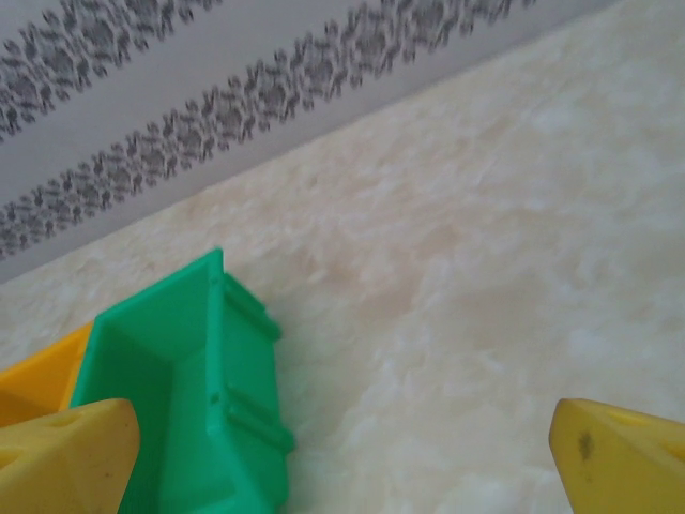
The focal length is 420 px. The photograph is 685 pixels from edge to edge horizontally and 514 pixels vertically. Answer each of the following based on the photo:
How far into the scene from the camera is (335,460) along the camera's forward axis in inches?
9.90

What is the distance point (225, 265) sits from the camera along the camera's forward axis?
1.413 ft

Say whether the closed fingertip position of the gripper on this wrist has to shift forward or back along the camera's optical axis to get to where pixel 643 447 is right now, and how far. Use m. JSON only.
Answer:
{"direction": "back", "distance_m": 0.026}

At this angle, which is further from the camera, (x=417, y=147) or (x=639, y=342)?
(x=417, y=147)

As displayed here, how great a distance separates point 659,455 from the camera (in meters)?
0.065

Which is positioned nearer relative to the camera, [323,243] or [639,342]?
[639,342]

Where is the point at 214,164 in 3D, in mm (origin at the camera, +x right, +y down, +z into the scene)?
(-161, -122, 529)

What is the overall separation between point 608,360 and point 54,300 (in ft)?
2.108

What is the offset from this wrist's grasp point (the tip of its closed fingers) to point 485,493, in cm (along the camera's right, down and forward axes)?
(7.0, 7.9, 11.3)

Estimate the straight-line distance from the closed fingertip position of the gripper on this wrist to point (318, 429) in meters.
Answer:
0.191

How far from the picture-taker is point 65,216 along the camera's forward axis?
0.595 meters

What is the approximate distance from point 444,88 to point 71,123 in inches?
16.81

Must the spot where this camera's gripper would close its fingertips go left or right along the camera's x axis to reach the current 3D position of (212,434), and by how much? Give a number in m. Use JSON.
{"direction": "left", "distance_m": 0.066}

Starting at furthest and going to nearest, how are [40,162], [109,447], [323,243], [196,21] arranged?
[40,162], [196,21], [323,243], [109,447]

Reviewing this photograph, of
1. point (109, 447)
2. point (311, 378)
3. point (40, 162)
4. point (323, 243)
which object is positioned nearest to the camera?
point (109, 447)

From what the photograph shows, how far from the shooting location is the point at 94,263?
0.583 m

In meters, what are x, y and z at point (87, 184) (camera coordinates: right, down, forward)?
(-0.339, -0.102, 0.553)

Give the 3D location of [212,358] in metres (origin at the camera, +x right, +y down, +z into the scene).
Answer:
(-0.074, 0.055, 0.240)

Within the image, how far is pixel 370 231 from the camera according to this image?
14.11 inches

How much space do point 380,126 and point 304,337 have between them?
25.0 cm

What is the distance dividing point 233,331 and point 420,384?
12.1cm

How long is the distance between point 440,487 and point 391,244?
179 mm

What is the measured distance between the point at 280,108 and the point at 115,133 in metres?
0.204

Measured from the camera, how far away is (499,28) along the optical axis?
1.343 ft

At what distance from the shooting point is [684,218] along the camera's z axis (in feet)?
0.790

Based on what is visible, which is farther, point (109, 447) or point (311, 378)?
point (311, 378)

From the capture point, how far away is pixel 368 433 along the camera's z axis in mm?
252
